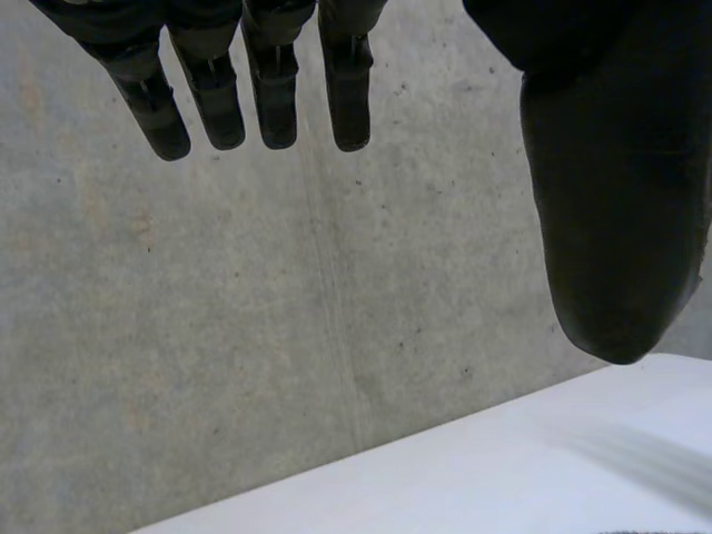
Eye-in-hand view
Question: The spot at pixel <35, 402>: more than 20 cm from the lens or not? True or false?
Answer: True.

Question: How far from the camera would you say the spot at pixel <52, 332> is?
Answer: 56.8 cm.

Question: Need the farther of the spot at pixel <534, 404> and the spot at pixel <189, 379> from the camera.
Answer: The spot at pixel <534, 404>.

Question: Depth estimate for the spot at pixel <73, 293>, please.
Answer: 57.6 cm.

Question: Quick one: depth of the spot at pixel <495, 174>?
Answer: 78.7 cm.

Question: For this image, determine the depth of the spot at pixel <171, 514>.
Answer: 61.2 cm.

